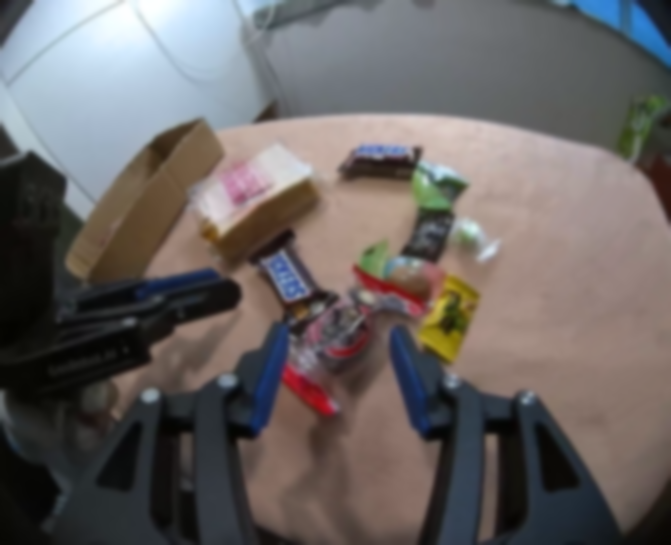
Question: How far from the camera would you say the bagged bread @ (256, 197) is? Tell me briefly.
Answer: Maybe 0.21 m.

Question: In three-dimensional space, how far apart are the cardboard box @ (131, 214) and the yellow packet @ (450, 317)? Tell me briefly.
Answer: Looks like 0.30 m.

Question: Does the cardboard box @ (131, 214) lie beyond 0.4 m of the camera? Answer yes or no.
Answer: no

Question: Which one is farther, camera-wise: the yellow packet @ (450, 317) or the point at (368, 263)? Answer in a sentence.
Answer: The more distant is the point at (368, 263).

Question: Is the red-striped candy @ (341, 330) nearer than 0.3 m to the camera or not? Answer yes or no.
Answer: yes

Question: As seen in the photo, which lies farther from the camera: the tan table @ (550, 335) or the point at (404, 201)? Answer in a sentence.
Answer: It would be the point at (404, 201).

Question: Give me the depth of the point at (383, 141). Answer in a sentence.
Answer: I'd say 0.25 m.

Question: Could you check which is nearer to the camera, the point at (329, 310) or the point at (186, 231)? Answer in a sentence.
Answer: The point at (329, 310) is closer to the camera.

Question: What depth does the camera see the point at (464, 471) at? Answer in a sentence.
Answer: That's 0.04 m.

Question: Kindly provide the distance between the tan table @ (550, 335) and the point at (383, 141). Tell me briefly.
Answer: Approximately 0.24 m.

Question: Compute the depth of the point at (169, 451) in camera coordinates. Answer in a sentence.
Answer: I'd estimate 0.05 m.

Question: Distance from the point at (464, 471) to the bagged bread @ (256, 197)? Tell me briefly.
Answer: About 0.22 m, straight-line.

